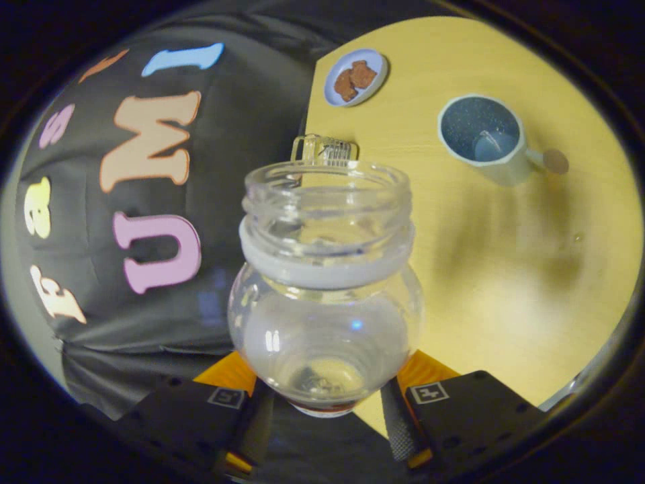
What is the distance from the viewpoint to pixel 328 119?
47.4cm

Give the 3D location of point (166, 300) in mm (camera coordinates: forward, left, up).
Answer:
(621, 562, -231)

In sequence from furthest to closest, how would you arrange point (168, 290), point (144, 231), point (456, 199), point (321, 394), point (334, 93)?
point (168, 290) → point (144, 231) → point (334, 93) → point (456, 199) → point (321, 394)

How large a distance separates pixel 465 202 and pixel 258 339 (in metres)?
0.29

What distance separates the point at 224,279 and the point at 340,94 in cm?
73.9

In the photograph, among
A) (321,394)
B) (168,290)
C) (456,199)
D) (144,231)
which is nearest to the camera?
(321,394)

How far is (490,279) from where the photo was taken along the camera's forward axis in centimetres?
21.3

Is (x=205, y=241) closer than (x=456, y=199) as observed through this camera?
No

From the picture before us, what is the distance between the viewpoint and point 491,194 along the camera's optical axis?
0.20 meters

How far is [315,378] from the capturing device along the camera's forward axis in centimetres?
6.8

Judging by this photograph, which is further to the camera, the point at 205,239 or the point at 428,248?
the point at 205,239

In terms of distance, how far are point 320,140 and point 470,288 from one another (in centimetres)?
36.2

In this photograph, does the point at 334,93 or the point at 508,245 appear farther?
the point at 334,93

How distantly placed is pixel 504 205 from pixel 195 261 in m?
0.80

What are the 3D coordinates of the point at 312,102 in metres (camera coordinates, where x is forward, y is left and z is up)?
(0.523, 0.032, 0.472)

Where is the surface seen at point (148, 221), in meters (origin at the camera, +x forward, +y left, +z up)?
(0.521, 0.540, 0.080)

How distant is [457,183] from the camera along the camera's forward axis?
0.803 feet

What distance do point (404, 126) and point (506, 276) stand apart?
0.30m

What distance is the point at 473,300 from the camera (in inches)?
9.13

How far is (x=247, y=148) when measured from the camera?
2.007ft

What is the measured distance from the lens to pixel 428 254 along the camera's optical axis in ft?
0.96

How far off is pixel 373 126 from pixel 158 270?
30.36 inches

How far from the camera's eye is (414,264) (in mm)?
314
